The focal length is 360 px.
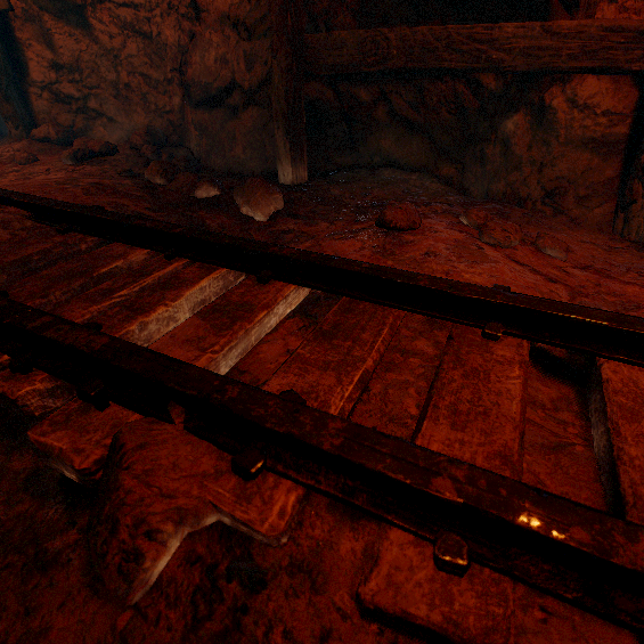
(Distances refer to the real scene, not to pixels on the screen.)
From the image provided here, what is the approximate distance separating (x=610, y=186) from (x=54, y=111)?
18.9ft

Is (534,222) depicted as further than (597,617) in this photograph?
Yes

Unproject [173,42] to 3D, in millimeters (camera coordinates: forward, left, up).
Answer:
(3914, 1498, 2831)

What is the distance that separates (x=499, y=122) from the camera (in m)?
2.71

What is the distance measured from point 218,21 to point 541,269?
3.60 m

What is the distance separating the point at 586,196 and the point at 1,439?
3162 mm

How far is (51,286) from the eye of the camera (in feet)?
4.67

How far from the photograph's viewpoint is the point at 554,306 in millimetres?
1089

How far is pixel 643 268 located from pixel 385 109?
2422 mm

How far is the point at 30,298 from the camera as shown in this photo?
135cm

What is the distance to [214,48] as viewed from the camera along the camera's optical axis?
3.63 m

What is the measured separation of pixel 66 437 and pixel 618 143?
3.10 meters

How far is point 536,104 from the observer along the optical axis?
2.43 m

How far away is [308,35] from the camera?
279 centimetres

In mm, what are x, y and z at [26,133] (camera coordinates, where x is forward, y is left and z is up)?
(4545, 3450, 2190)

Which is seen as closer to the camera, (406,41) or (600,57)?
(600,57)

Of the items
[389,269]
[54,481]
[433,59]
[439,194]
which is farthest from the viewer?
[439,194]

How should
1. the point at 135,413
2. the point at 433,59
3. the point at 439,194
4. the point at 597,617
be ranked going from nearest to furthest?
the point at 597,617 → the point at 135,413 → the point at 433,59 → the point at 439,194

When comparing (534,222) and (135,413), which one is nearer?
(135,413)

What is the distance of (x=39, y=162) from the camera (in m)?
3.99

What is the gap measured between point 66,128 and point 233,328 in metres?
5.07

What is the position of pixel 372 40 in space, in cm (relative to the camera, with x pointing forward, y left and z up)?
(261, -36, 195)

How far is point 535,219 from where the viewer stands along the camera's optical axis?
239 centimetres
